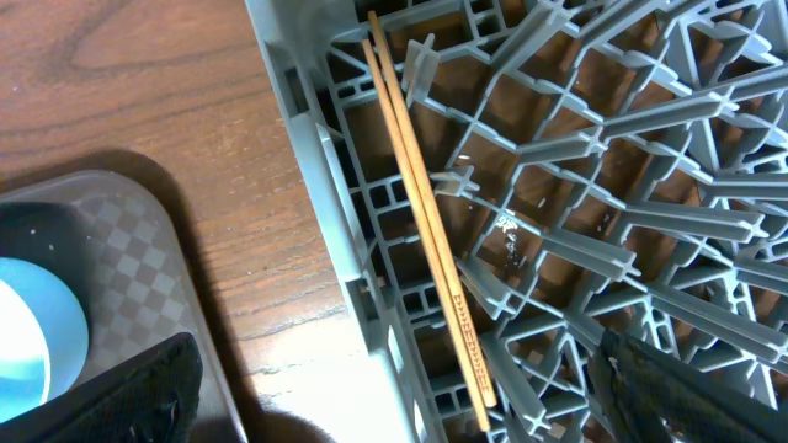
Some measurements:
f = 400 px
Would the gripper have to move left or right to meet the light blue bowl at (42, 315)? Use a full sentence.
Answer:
In this image, the light blue bowl at (42, 315) sits on the gripper's left.
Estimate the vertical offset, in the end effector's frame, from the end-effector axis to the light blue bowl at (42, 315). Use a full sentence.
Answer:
For the arm to point straight at the light blue bowl at (42, 315), its up/down shift in gripper coordinates is 6.8 centimeters down.
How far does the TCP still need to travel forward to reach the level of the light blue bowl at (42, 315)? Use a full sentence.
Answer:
Moving straight along its axis, the tool tip reaches the level of the light blue bowl at (42, 315) after 10.3 centimeters.
